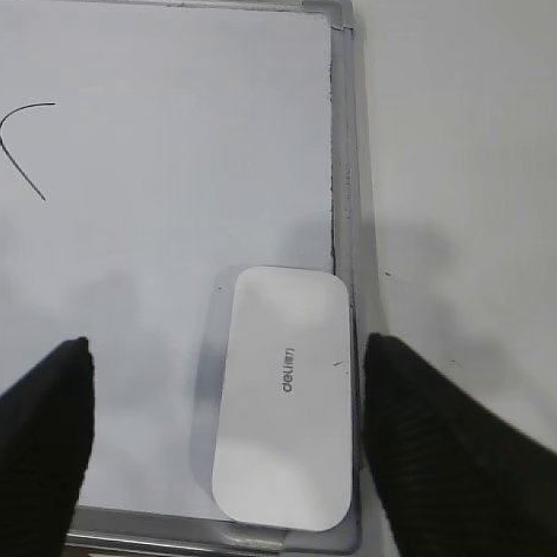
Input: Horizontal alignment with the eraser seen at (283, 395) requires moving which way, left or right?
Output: Hmm, right.
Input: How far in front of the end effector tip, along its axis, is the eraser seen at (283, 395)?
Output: Approximately 117 millimetres.
